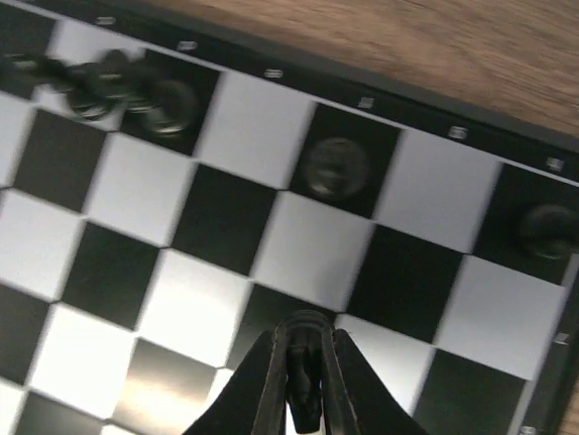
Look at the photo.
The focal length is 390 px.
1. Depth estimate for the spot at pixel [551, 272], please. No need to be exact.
0.12 m
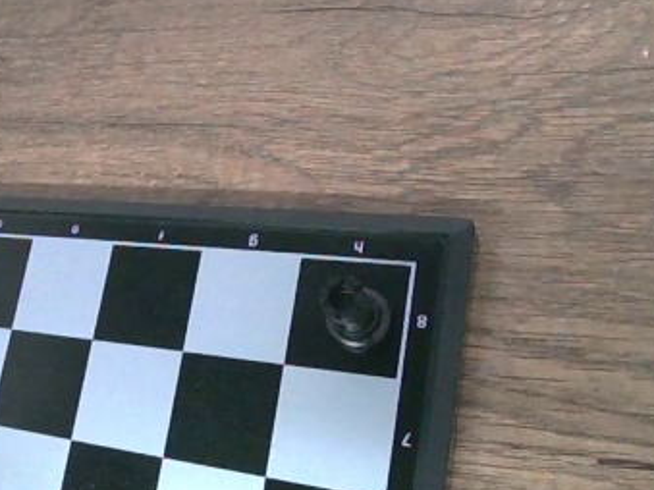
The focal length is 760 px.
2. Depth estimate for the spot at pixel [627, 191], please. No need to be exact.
0.22 m
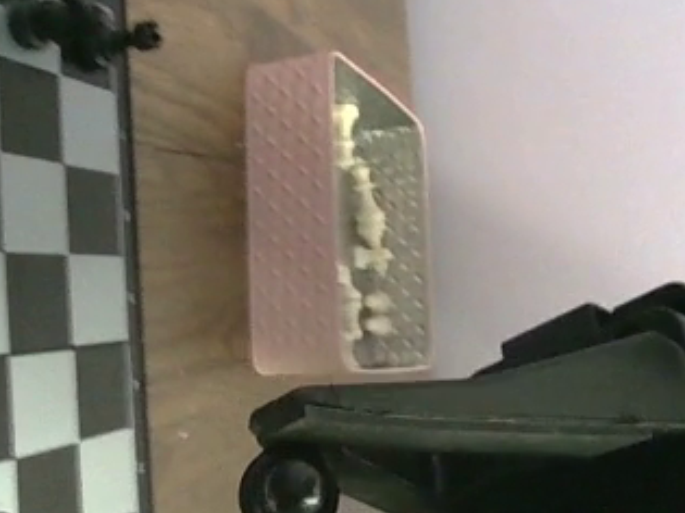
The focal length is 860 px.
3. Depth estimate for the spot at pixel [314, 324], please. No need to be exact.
0.43 m
